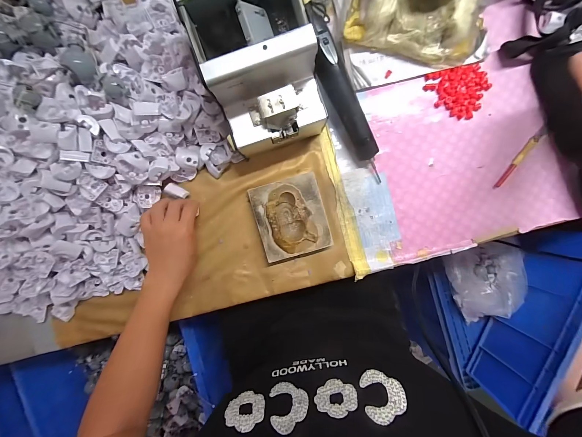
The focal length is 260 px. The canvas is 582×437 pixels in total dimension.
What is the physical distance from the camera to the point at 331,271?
0.421 metres

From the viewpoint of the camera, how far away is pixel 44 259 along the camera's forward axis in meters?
0.372

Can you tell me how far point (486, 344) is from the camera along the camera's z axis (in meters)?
0.805

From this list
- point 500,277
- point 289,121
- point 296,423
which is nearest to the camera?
point 296,423

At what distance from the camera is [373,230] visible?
1.369 ft

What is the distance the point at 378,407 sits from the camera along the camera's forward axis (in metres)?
0.201

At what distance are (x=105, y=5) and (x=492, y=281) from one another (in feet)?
3.525

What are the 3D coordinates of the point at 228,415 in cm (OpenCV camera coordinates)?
(-5.3, 16.6, 22.0)

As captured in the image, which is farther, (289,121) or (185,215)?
(185,215)

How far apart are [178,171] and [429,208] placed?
15.57 inches

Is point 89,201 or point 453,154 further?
point 453,154

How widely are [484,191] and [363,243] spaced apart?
0.204 meters

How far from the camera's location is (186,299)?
1.403ft

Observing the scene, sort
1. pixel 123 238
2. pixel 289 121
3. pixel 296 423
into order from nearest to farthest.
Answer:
1. pixel 296 423
2. pixel 289 121
3. pixel 123 238

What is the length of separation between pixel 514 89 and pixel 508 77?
0.021m

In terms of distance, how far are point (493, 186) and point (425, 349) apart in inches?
42.40

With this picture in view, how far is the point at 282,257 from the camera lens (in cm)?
39.9

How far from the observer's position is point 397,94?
410 mm

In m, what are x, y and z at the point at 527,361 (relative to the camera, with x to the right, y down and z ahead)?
(0.638, 0.386, 0.706)

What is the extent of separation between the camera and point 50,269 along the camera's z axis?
381mm

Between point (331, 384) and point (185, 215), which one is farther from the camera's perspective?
point (185, 215)

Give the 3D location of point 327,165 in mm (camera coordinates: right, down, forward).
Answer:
(57, -83, 411)

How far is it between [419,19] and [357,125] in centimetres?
17.1
